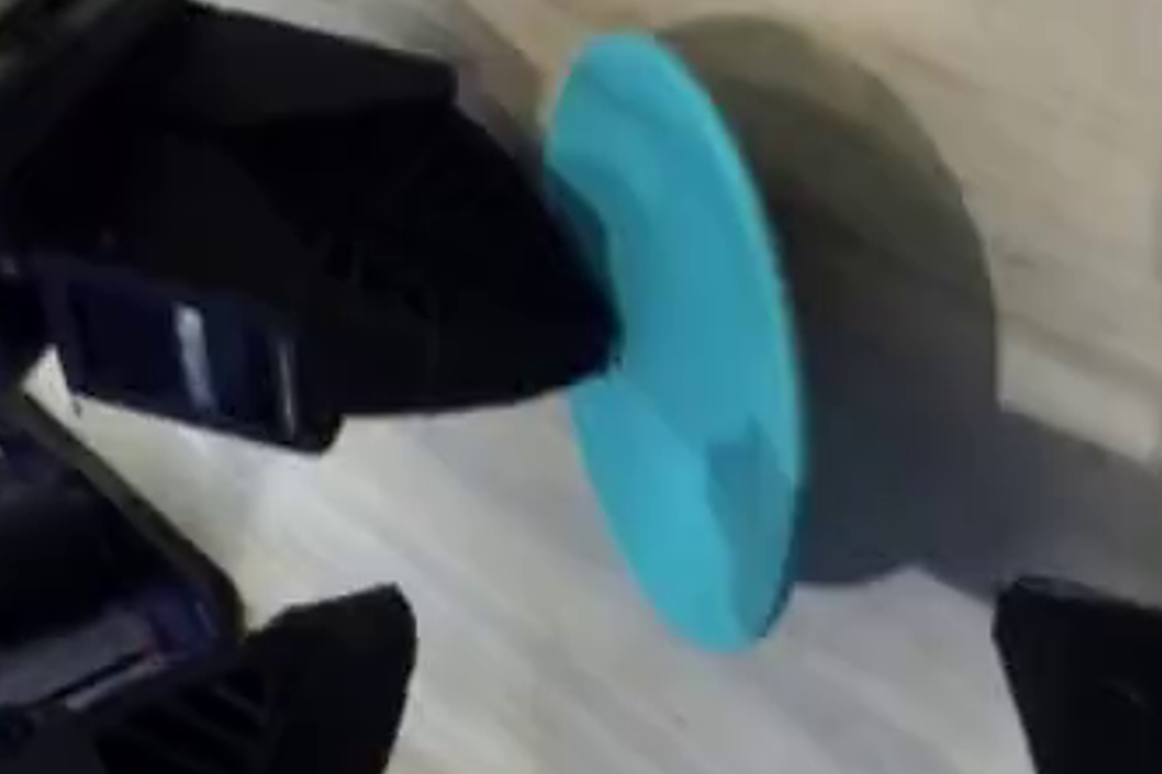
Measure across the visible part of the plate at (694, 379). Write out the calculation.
Real span ~ 11.1 cm
Opposite edges: (647, 35), (713, 644)
Span in the image = sqrt((713 - 647)**2 + (644 - 35)**2) = 613 px
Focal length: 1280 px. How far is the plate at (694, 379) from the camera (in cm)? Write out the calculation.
Distance = focal length * real span / span in the image = 1280 * 11.1 / 613 = 23.2 cm
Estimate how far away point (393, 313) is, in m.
0.237
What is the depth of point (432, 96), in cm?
26.9
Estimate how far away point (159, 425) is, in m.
0.490
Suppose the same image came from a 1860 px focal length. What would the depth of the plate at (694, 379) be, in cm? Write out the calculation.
Distance = focal length * real span / span in the image = 1860 * 11.1 / 613 = 33.7 cm
